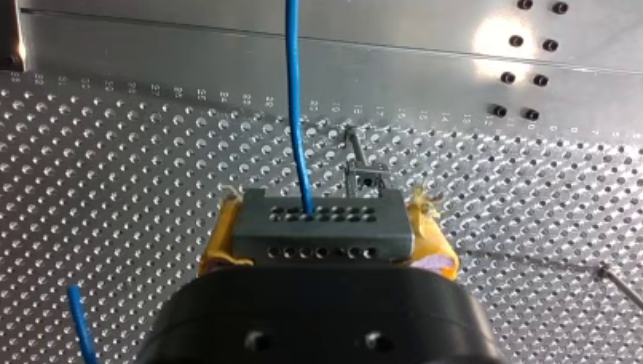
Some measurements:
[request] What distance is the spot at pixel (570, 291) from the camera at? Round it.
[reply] 20 inches
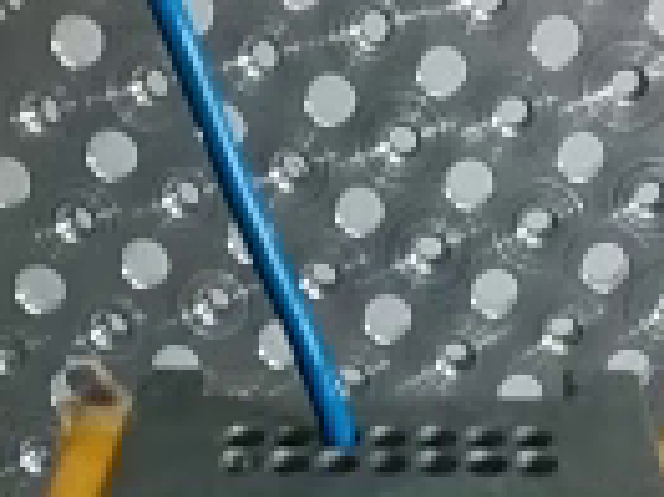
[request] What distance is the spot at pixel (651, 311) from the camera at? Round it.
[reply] 12 inches
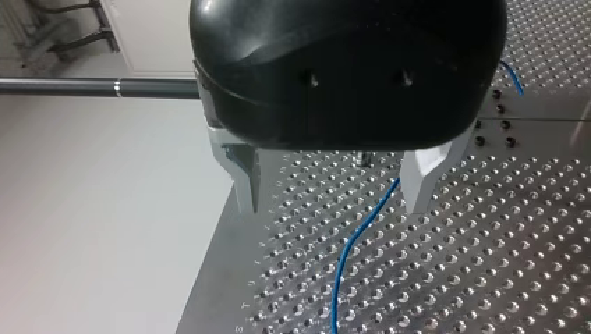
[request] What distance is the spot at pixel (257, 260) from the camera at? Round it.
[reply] 14 inches
